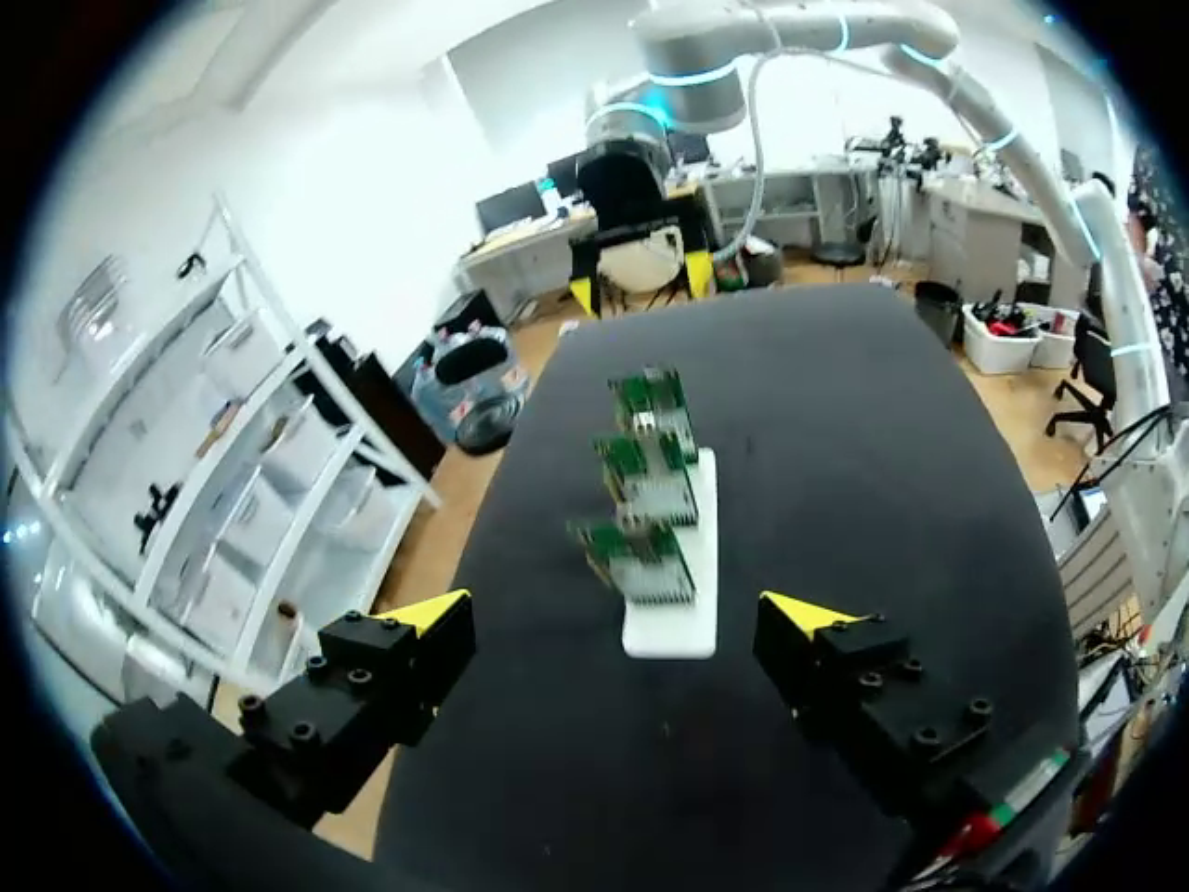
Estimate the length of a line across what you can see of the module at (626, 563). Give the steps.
Actual size ≈ 6.3 cm
Opposite edges: (589, 563), (684, 563)
Size in the image = 684 − 589 = 95 px
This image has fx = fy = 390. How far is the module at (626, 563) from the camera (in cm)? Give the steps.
Distance = focal length × actual size ÷ size in the image = 390 × 6.3 ÷ 95 = 25.9 cm
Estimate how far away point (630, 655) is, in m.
0.309
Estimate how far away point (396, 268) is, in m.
2.096
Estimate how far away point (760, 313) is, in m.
0.614
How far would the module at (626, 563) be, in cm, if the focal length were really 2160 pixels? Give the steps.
Distance = focal length × actual size ÷ size in the image = 2160 × 6.3 ÷ 95 = 143.2 cm
